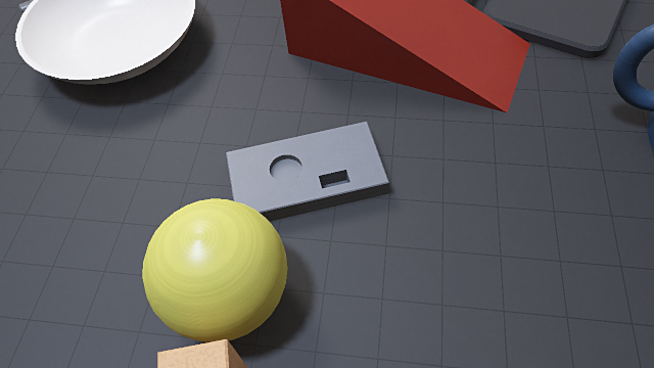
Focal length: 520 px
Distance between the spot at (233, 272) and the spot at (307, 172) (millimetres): 84 mm
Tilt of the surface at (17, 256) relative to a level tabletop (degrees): 0 deg
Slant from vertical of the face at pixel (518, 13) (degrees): 90 deg
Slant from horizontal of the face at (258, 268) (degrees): 50 deg
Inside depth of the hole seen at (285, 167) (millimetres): 4 mm
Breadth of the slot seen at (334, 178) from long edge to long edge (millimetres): 8 mm
